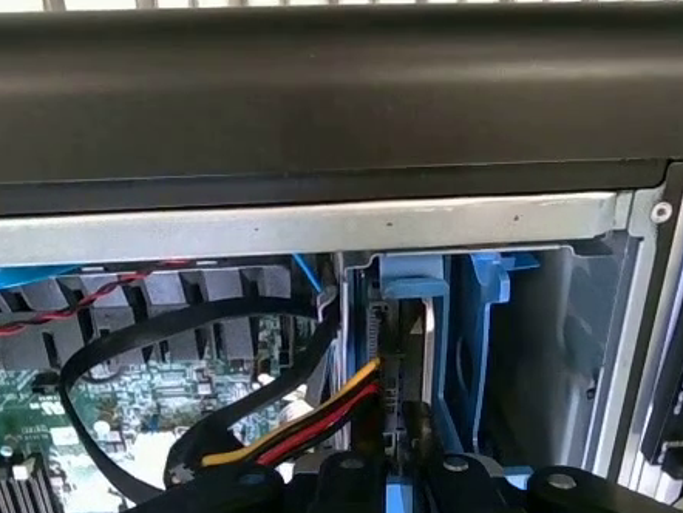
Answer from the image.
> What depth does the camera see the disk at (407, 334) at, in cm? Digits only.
16.8
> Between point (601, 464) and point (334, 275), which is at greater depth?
point (334, 275)
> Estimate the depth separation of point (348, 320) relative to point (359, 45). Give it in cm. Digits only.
4.4
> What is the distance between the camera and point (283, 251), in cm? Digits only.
13.3
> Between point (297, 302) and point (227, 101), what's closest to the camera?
point (227, 101)
